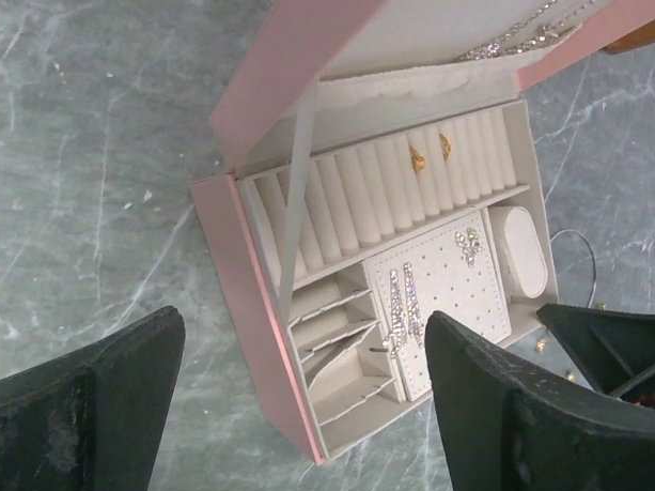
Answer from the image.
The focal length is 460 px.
Operator: If the gripper moves right, does it get farther from the tiny gold stud earring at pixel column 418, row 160?
Robot: No.
Operator: Should the robot shift its gripper right or left to make more space between the gripper and the jewelry box at pixel column 371, row 214?
Robot: Left.
Operator: Is the gripper's fingertip position past the tiny gold stud earring after moving 73 mm forward?
Robot: No.
